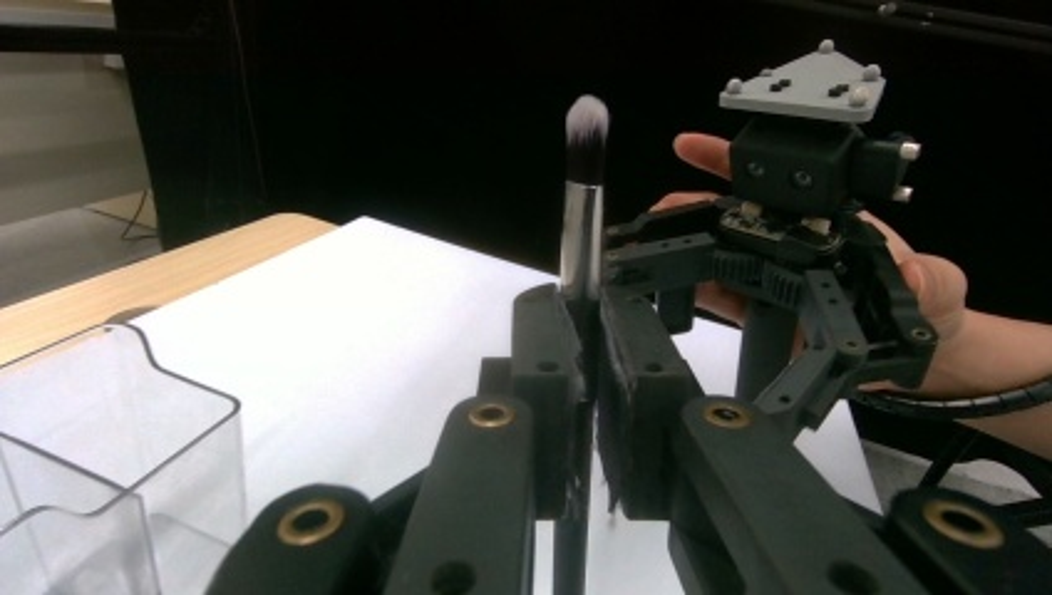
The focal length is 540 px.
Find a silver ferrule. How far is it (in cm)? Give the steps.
Pixel: (581, 216)
Edge pixels: (581, 184), (581, 298)
Span in the image = 298 - 184 = 114 px
Actual span ~ 2.0 cm
Depth = focal length * actual span / span in the image = 540 * 2.0 / 114 = 9.5 cm
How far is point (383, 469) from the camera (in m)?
0.291
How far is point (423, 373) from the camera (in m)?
0.371
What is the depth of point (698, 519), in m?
0.070
